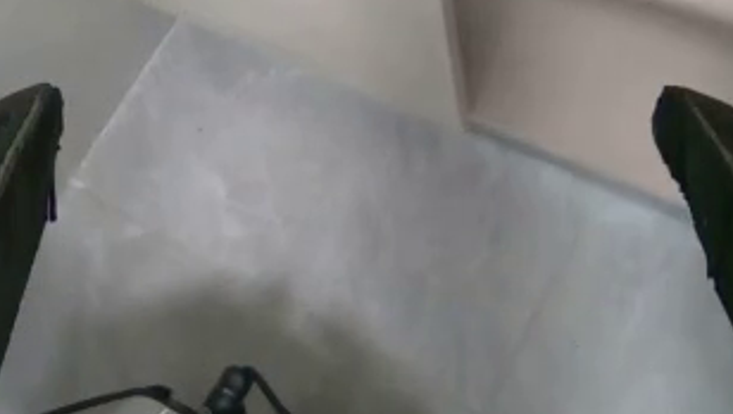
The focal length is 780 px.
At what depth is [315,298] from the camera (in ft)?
2.76

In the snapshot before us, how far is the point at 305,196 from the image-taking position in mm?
869

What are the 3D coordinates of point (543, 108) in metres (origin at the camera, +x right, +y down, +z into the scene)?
(0.166, -0.094, 0.742)

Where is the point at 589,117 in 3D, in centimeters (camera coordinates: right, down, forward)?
(20.5, -8.4, 73.2)

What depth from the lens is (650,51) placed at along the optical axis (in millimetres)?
734

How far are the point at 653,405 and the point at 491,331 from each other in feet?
0.51

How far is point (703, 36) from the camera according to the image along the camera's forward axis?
2.393ft

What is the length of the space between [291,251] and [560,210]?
11.25 inches

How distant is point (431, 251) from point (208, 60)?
0.36 m

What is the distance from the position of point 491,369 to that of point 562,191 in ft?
0.63

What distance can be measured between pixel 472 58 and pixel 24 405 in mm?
641

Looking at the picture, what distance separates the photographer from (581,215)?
0.80 m

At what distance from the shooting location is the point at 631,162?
2.355ft

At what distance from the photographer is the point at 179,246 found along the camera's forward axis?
2.923 ft

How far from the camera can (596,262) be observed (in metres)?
0.79

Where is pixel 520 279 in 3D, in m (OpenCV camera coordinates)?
(0.151, 0.071, 0.801)

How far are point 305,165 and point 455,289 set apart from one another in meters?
0.21

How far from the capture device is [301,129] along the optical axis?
88.7 cm
